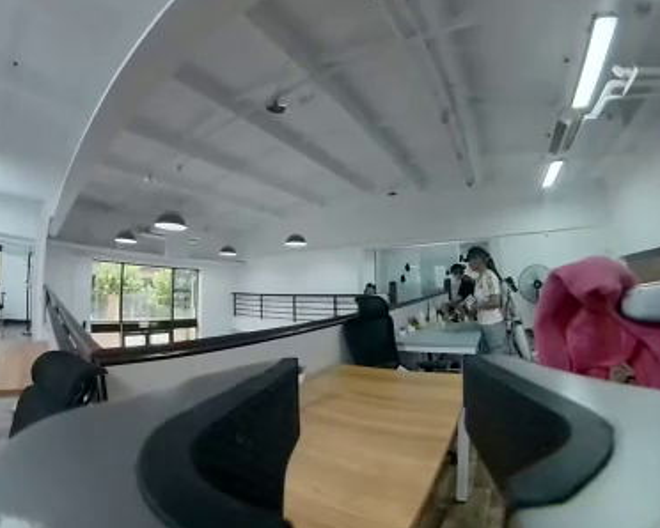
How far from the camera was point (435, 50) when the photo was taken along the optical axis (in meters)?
1.97

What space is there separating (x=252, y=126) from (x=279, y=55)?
1574mm

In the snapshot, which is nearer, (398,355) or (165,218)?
(398,355)

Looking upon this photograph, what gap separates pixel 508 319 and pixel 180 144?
215.35 inches

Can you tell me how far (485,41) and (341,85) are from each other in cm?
176.9

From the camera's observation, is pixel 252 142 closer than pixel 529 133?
No

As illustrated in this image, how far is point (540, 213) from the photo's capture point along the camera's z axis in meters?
4.53

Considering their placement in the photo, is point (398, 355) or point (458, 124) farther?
point (458, 124)

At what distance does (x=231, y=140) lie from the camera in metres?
4.43

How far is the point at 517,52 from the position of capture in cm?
181.7

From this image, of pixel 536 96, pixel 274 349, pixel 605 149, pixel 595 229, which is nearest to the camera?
pixel 274 349

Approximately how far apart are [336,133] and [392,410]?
4.31 meters

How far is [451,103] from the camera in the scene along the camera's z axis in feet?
8.79

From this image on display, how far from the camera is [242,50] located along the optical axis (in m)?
2.49

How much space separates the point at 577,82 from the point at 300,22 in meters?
2.73

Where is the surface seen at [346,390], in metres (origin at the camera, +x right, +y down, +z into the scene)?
(0.064, 0.598, 1.220)

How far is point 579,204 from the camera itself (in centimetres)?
402.9

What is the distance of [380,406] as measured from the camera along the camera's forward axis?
101.1cm

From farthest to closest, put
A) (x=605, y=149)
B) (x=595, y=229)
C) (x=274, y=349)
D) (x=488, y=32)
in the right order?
(x=595, y=229)
(x=605, y=149)
(x=488, y=32)
(x=274, y=349)

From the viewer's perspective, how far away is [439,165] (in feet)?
16.04

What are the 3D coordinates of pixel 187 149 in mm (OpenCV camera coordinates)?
(-2575, -1923, 4333)

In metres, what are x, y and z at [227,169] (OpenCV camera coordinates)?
(-2.054, -1.814, 5.063)

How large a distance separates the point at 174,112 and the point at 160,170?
1.94 metres
